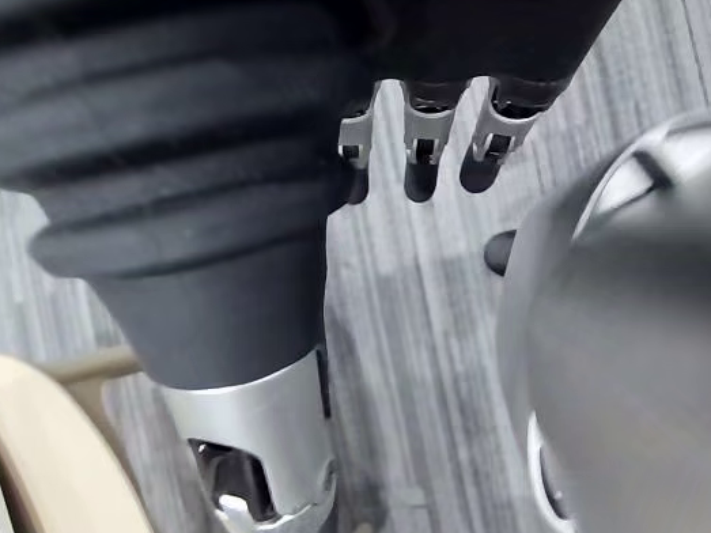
> distance camera the spot at <638, 249>
14.8 cm
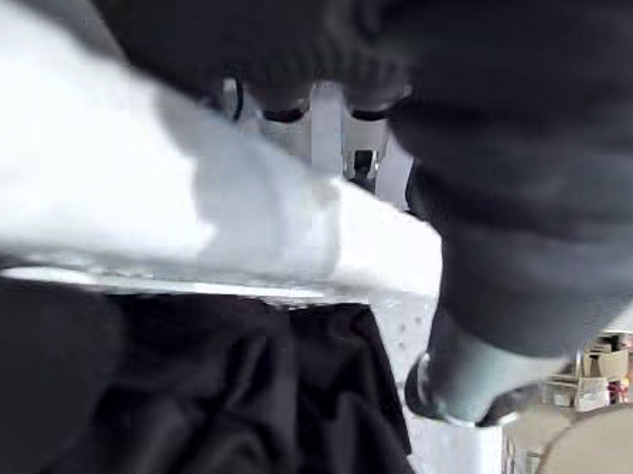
> distance camera the spot at <373, 251>
11.6 cm
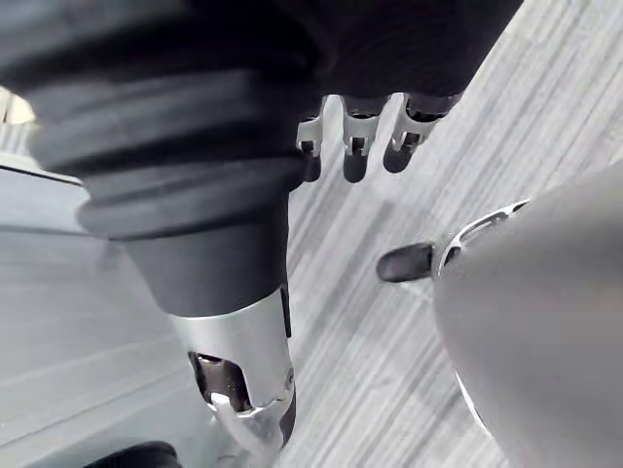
> distance camera the spot at <508, 134>
52.6 cm
